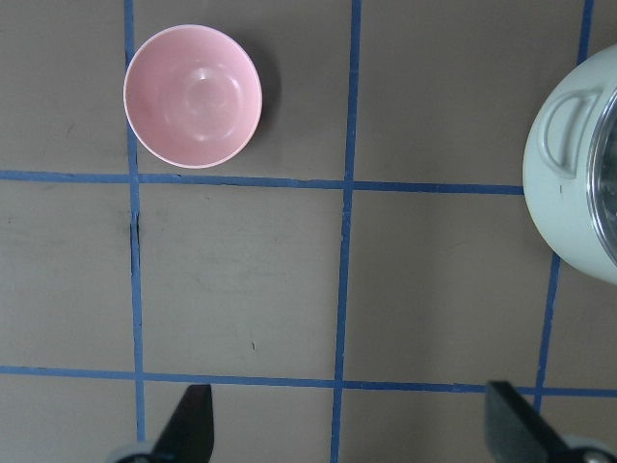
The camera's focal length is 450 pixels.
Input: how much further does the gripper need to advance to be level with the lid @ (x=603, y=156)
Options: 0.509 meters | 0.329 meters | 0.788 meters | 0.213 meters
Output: 0.213 meters
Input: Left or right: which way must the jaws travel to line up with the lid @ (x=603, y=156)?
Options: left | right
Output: right
